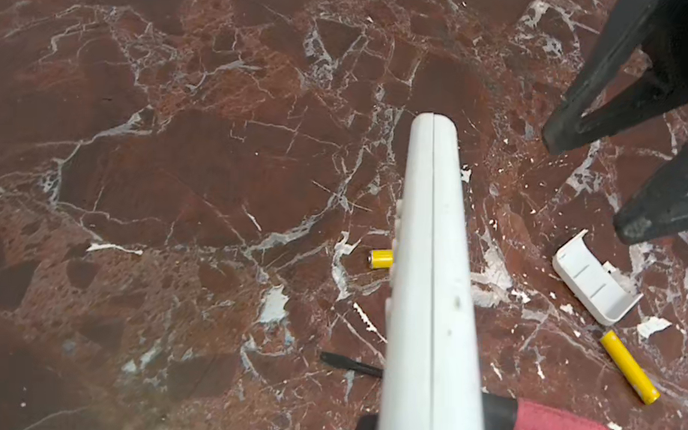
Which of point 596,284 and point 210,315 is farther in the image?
point 596,284

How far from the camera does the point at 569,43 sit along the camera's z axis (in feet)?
1.485

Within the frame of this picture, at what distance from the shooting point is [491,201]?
0.352 m

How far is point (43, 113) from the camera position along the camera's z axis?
1.151 feet

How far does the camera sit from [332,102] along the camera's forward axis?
15.03 inches

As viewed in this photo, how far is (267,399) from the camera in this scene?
27.9 cm

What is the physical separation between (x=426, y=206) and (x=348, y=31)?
0.340 meters

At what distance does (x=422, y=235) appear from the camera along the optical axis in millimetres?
108

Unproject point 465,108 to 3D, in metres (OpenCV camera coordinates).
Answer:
(0.100, -0.081, 0.394)

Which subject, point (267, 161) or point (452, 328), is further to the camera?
point (267, 161)

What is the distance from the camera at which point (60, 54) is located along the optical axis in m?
0.376

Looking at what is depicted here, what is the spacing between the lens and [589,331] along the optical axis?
1.013ft

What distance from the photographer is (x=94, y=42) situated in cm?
38.5

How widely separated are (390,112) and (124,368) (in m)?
0.225

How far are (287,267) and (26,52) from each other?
22.8cm

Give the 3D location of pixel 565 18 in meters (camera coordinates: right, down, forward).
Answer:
(0.229, -0.190, 0.475)

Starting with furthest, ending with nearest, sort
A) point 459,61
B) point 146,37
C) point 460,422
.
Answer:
point 459,61
point 146,37
point 460,422

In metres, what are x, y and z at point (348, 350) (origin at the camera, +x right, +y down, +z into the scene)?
(0.006, 0.069, 0.293)

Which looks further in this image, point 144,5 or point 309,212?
point 144,5

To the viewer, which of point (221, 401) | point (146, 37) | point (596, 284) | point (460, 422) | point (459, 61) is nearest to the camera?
point (460, 422)

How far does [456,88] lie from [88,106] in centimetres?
26.1

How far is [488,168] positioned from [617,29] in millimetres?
197

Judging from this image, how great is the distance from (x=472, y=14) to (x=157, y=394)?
0.380 metres
